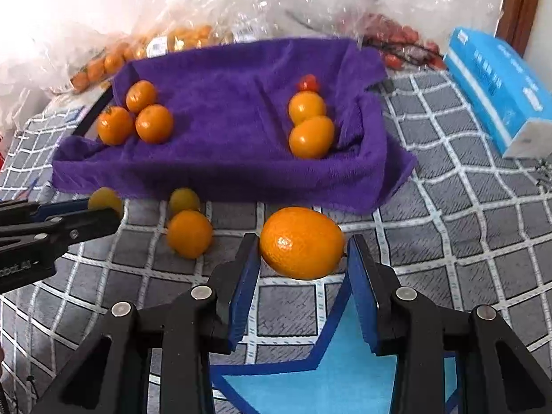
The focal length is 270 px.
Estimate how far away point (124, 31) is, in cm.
42.4
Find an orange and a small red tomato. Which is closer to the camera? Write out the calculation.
Orange: at (302, 243), depth: about 10.5 cm
Small red tomato: at (307, 83), depth: about 26.1 cm
Depths: 10.5 < 26.1
Answer: orange
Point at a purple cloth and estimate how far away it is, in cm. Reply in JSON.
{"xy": [226, 97], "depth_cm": 28.5}
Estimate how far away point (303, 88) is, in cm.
26.3
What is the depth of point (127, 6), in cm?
38.5
